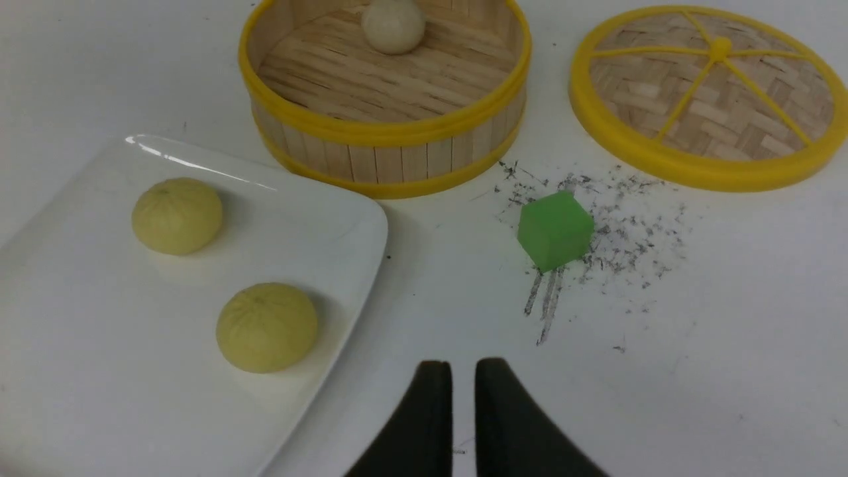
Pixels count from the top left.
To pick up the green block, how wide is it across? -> 0.050 m.
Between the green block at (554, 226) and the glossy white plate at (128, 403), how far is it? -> 0.272 m.
